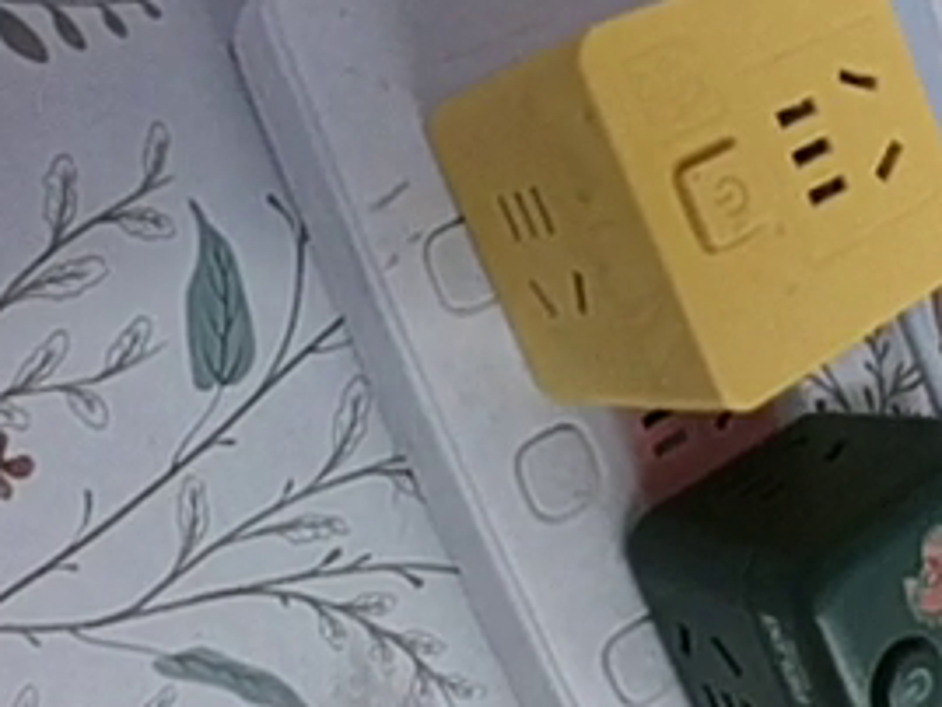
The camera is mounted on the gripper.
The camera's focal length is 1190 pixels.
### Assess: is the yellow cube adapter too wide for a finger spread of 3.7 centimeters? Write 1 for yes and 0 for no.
1

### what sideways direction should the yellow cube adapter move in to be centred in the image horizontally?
left

